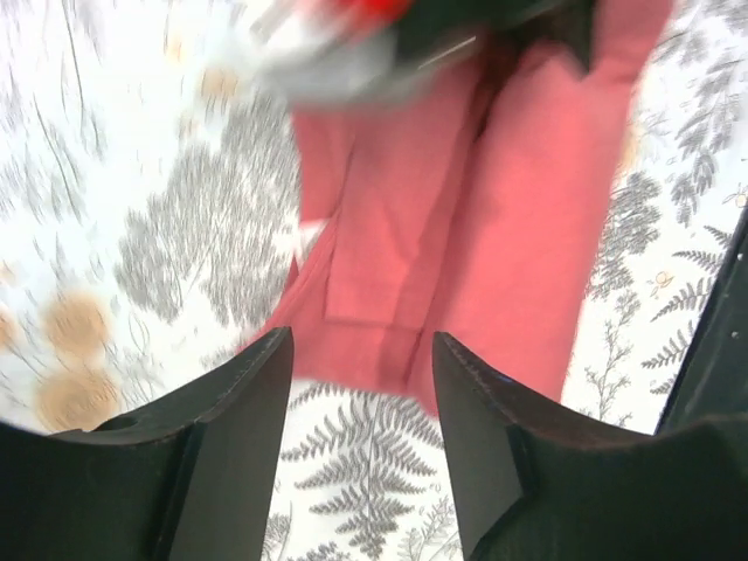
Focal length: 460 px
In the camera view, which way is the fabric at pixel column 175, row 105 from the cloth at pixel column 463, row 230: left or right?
left
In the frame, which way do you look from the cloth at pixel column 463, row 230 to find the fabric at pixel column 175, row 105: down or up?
up
